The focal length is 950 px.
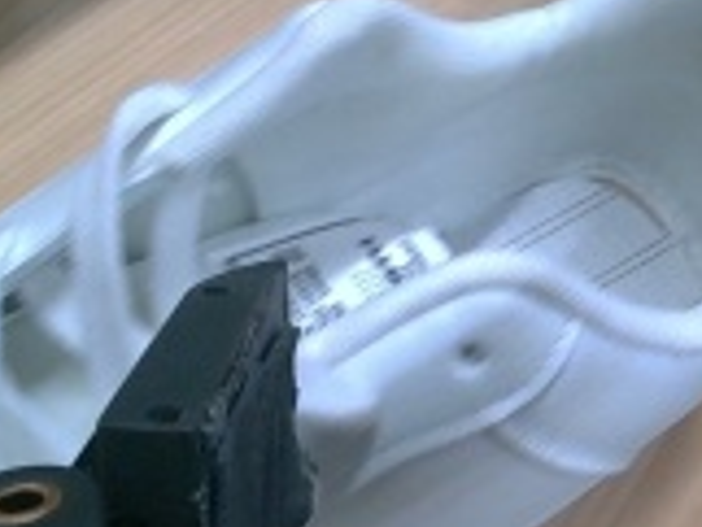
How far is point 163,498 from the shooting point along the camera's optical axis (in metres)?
0.074

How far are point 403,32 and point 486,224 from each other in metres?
0.050

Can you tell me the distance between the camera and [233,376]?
0.272 feet

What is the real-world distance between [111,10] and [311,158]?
0.115m

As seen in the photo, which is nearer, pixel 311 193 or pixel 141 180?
pixel 141 180

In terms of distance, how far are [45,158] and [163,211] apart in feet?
0.298

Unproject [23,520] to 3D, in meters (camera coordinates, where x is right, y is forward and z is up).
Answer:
(-0.024, 0.070, -0.019)

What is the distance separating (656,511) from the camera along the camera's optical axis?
21.8cm

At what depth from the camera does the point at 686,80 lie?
0.618ft

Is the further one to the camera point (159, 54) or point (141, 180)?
point (159, 54)

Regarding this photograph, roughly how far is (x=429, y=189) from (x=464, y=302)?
0.055 meters

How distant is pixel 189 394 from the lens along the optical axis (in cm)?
7.9

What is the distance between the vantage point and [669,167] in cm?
20.0

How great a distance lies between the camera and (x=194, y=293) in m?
0.100

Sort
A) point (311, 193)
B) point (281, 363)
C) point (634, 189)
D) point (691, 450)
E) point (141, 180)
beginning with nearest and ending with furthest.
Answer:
point (281, 363), point (141, 180), point (311, 193), point (634, 189), point (691, 450)

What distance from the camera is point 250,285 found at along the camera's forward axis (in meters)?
0.102

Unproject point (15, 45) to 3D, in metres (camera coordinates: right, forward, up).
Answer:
(-0.085, 0.253, 0.055)
